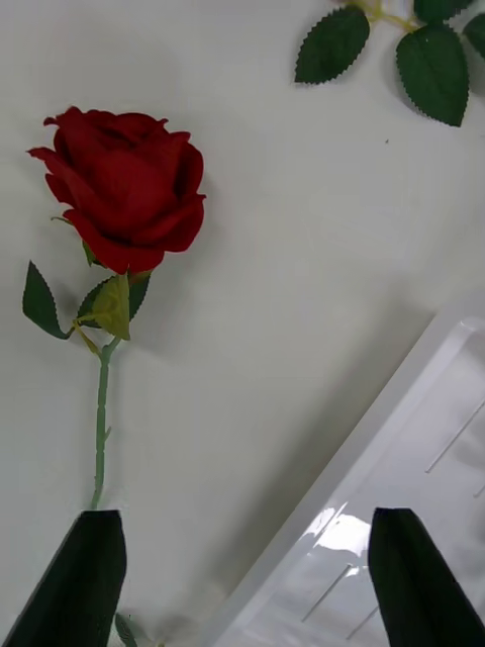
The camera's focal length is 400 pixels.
The camera sees pixel (409, 103) at a depth of 22.8 cm.
Between pixel (409, 103) and pixel (156, 572), the distance is 39.5 cm.
The distance between the camera and pixel (205, 461) comes out to 30.1 cm.
Pixel (432, 49) and pixel (101, 240) sit about 20.6 cm from each other.
In camera coordinates, pixel (314, 221) has a depth of 24.8 cm.
The distance from the camera to pixel (156, 572) minus the distance to pixel (432, 49) comes out to 12.1 cm.
The scene depth at pixel (101, 240) is 19.6 cm.
